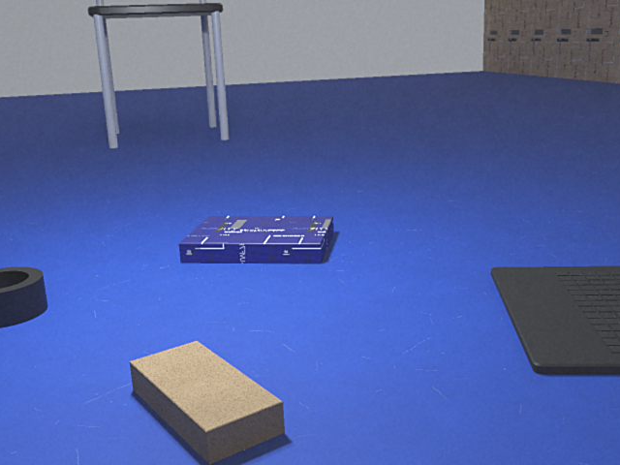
Farther one, point x=390, y=322 or the box seen at x=258, y=240?
Answer:
box seen at x=258, y=240
Estimate the true distance between point x=390, y=322 and the box seen at x=258, y=240. Report lengths in cm. Leave out the unit.
Answer:
32.9
Compare the depth of point x=165, y=254 and point x=275, y=179; which is closer to the camera?
Answer:
point x=165, y=254
How far back from the lens is point x=249, y=412? Report lengths in cm. Leave out the unit.
Answer:
62.8
What's the distance from my viewpoint to point x=5, y=280? Report lengths in cm. Leave out the unit.
Answer:
100.5
How far is point x=165, y=254 from point x=527, y=237? Report lengths in cm. Leave out the unit.
Answer:
62.5
Camera distance of point x=527, y=237? Report lengths in cm. Leave out the unit.
Answer:
120.8
How far would I have to move to get from point x=275, y=179 to point x=227, y=373 in a straight line? Report lengths in cm. Leave out the unit.
Answer:
111.3
